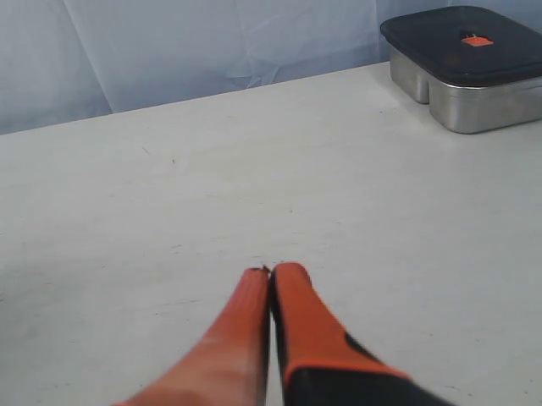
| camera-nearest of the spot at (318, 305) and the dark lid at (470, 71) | the spot at (318, 305) |
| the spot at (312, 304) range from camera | 0.094 metres |
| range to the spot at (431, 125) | 0.496 metres |
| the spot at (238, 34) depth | 0.648 metres |
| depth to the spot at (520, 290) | 0.305 metres |
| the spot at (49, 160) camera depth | 0.549 metres |
